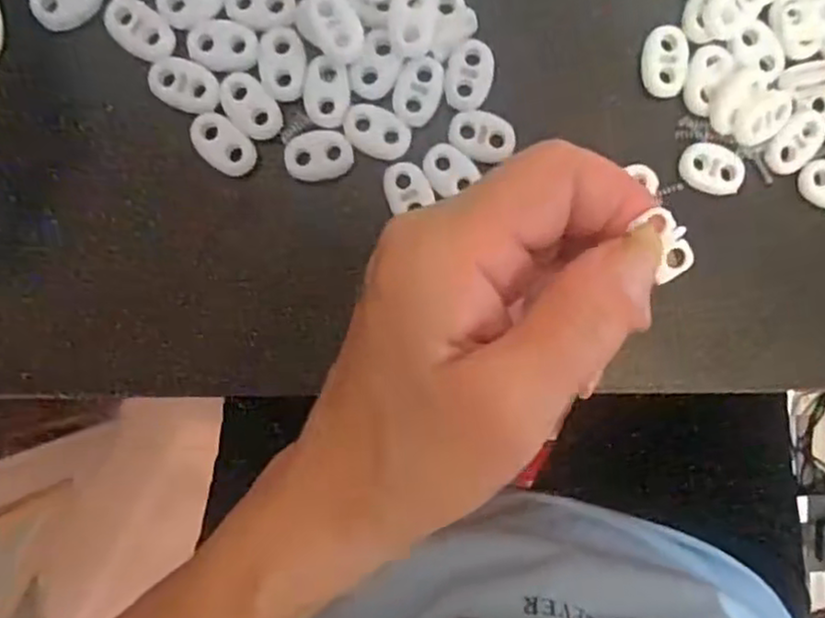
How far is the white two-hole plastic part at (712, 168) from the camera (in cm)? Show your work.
Edge pixels: (677, 168), (745, 169)
Real size ≈ 2.3 cm
Size in pixels = √((745 - 677)² + (169 - 168)²) = 68 px
Focal length ≈ 710 px
Depth = focal length · real size / size in pixels = 710 · 2.3 / 68 = 24.0 cm
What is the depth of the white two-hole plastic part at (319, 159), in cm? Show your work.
Edge pixels: (283, 156), (354, 156)
Real size ≈ 2.4 cm
Size in pixels = 354 - 283 = 71 px
Depth = focal length · real size / size in pixels = 710 · 2.4 / 71 = 24.0 cm
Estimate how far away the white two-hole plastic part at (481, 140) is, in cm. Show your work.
Edge pixels: (447, 137), (515, 137)
Real size ≈ 2.3 cm
Size in pixels = 515 - 447 = 68 px
Depth = focal length · real size / size in pixels = 710 · 2.3 / 68 = 24.0 cm
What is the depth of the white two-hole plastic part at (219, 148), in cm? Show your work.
Edge pixels: (194, 119), (251, 172)
Real size ≈ 2.5 cm
Size in pixels = √((251 - 194)² + (172 - 119)²) = 78 px
Depth = focal length · real size / size in pixels = 710 · 2.5 / 78 = 22.8 cm
